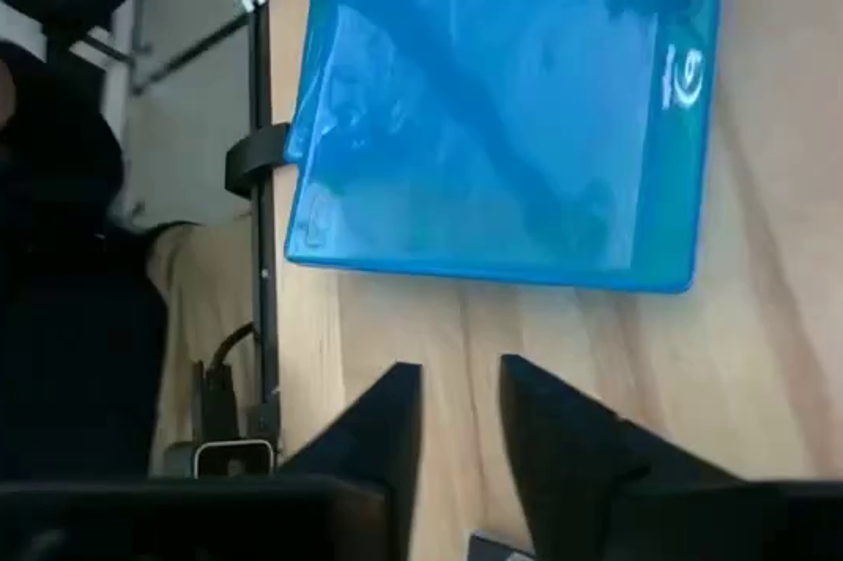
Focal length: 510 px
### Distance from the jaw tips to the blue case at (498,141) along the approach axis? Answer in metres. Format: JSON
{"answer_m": 0.105}

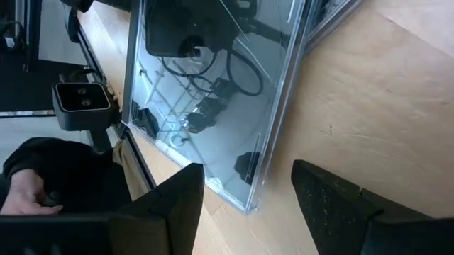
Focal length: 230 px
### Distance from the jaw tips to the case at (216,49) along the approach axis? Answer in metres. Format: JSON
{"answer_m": 0.043}

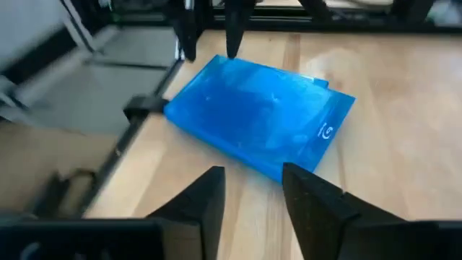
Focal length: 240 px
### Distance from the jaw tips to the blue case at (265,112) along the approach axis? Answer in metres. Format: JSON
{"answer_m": 0.155}

